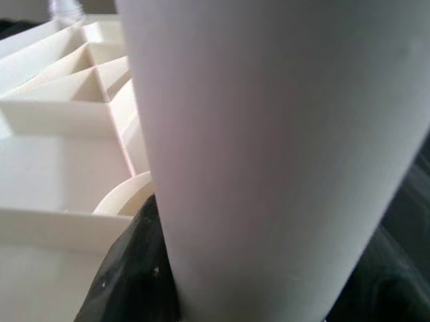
Compute the depth of the leg at (274,136) in camera coordinates. Around 4.4 cm
Please determine whether the point at (212,57) is closer to the camera than the point at (159,250). Return a boolean. True
quick check: the point at (329,21) or the point at (361,280) closer to cam? The point at (329,21)
If I drew a straight line from the point at (361,280) to the point at (329,21), how long would it be? Around 4.8 cm
Would the point at (104,262) be more than 10 cm from the camera in this shot? Return a boolean. False
